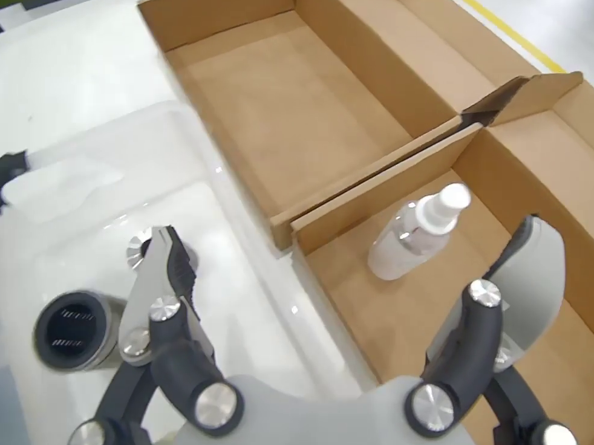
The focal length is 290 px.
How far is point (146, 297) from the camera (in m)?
0.088
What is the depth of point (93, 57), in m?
0.359
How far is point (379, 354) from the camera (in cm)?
24.4
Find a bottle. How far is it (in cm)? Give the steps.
Position in the image: (421, 227)
Edge pixels: (399, 209), (440, 250)
Size in the image = √((440 − 399)² + (250 − 209)²) = 58 px
Physical size ≈ 3.7 cm
Distance = focal length × physical size / size in the image = 290 × 3.7 / 58 = 18.5 cm
